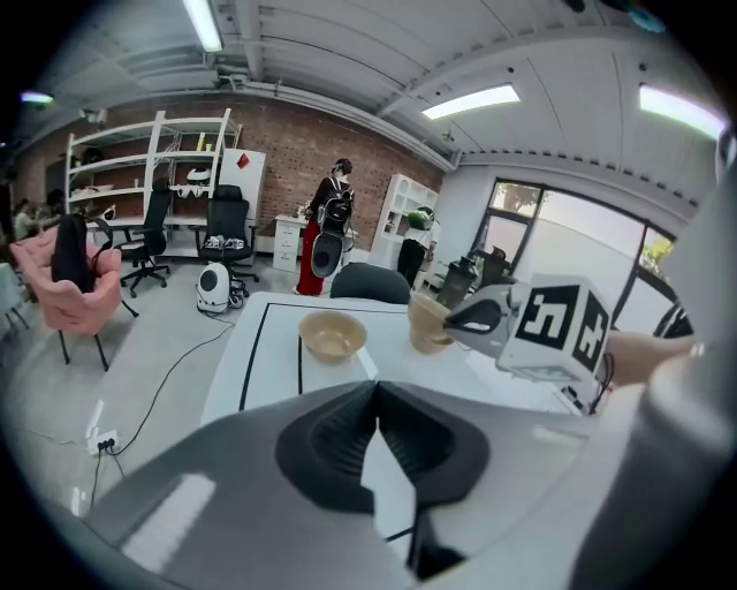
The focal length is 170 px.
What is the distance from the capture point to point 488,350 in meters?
0.184

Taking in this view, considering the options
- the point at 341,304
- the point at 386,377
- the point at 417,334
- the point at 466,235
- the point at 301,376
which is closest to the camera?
the point at 301,376

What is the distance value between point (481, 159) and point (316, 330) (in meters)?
3.876

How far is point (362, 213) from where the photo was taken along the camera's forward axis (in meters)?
3.060

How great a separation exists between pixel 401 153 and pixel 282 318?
12.031ft

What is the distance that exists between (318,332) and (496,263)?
2696 millimetres

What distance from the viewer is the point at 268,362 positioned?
245 millimetres

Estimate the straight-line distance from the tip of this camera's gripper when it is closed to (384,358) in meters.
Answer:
0.237

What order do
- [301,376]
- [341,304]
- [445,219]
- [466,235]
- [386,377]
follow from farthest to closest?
[445,219] > [466,235] > [341,304] > [386,377] > [301,376]

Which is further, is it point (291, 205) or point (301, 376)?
point (291, 205)

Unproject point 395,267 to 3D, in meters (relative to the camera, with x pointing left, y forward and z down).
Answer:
(-0.415, 3.188, -0.475)

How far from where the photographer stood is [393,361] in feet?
1.101

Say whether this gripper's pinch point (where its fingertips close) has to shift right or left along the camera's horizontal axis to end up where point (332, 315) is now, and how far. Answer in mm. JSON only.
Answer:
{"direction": "left", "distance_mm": 88}

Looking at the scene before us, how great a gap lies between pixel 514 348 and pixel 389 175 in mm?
3562

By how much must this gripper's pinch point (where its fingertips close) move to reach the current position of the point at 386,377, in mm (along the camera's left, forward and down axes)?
(-16, 184, 97)

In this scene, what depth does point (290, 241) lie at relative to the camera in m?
2.303

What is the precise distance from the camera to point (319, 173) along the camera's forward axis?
2420 millimetres

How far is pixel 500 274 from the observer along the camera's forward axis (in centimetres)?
219.5

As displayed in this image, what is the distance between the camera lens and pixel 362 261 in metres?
3.526

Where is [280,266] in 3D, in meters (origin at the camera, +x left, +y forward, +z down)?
(1.386, 2.402, -0.399)

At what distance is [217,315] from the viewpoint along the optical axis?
1236mm

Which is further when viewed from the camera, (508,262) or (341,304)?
(508,262)

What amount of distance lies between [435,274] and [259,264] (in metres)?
3.051

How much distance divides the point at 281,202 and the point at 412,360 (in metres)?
3.030

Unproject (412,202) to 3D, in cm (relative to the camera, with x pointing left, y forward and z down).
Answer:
(-74.9, 303.2, -173.1)

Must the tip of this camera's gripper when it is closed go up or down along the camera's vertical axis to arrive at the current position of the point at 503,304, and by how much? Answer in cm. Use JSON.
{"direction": "up", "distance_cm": 4.0}
